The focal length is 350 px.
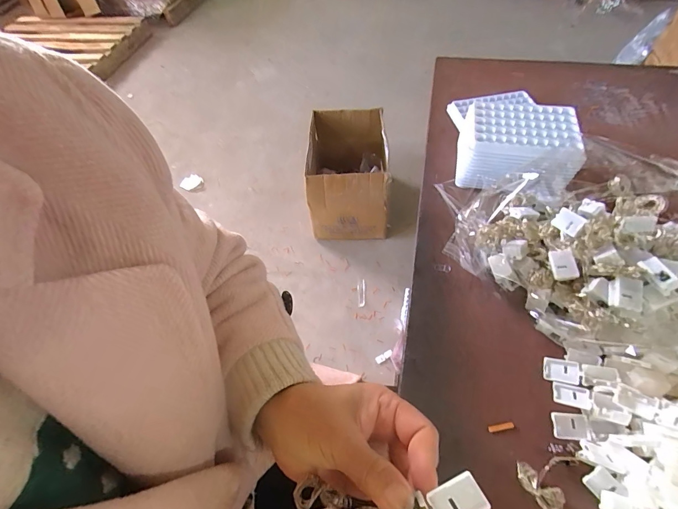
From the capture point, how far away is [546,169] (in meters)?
0.401

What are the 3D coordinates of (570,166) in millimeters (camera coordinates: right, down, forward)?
(260, -98, 392)

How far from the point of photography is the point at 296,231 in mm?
1385

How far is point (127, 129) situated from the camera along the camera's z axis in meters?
0.222

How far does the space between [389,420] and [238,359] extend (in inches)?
5.06

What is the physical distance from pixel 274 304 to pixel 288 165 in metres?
1.364

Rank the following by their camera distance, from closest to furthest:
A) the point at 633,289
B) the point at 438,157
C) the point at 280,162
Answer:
the point at 633,289, the point at 438,157, the point at 280,162

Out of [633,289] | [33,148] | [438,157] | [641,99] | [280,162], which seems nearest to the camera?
[33,148]

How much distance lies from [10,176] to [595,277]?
1.365 feet

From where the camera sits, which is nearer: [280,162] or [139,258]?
[139,258]

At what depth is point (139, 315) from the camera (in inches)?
8.14

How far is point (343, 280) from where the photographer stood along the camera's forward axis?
122.7 cm

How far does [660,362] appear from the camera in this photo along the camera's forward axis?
0.925 feet

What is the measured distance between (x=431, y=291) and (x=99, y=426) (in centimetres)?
31.1

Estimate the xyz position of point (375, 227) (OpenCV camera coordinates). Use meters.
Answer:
(0.130, -0.097, 1.239)

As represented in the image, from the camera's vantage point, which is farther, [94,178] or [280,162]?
[280,162]

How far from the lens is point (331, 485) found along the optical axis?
0.236 meters

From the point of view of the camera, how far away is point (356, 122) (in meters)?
1.349

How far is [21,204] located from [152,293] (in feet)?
0.252

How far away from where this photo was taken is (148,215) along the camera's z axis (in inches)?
8.57

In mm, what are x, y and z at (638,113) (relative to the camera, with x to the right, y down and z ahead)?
(468, -220, 546)

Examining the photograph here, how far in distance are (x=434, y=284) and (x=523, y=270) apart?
0.090 metres
